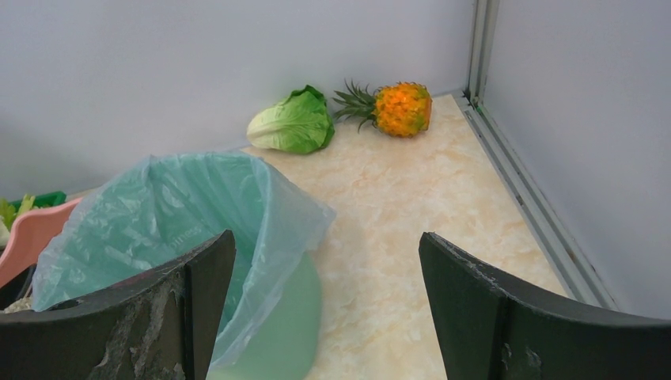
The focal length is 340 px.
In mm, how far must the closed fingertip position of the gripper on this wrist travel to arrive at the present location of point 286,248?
166

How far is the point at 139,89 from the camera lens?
650mm

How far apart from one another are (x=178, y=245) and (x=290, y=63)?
0.402m

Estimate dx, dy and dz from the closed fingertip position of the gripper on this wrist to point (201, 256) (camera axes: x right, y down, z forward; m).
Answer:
(-0.040, 0.000, -0.038)

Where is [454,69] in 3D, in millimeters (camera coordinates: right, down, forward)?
(250, -259, 718)

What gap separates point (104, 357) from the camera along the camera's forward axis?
2.49 inches

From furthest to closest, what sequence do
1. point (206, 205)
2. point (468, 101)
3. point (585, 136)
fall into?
point (468, 101), point (585, 136), point (206, 205)

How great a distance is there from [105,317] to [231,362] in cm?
21.8

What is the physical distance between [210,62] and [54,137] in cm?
38.1

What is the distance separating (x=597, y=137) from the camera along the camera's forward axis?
1.470ft

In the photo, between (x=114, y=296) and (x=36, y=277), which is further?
(x=36, y=277)

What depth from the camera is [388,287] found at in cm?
50.9

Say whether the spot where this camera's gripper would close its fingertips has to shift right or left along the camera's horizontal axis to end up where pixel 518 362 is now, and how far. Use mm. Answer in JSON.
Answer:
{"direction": "right", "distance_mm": 43}

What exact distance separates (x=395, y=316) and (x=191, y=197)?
31.6 centimetres

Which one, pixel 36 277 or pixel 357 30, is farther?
pixel 357 30

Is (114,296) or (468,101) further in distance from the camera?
(468,101)

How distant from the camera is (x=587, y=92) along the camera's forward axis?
1.457ft

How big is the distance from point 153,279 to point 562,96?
0.576 meters

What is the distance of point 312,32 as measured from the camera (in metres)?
0.616

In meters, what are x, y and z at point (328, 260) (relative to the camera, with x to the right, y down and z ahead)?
(-0.011, 0.111, 0.556)

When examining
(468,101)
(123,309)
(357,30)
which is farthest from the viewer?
(468,101)

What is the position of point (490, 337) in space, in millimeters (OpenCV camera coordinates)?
(38, 36, 84)

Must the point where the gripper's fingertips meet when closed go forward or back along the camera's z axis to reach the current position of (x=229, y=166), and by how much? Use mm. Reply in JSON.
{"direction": "forward", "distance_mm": 219}

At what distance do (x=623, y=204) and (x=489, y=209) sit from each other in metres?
0.169

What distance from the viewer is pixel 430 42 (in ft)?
2.178

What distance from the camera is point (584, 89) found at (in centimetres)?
44.9

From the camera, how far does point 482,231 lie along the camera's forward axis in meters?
0.532
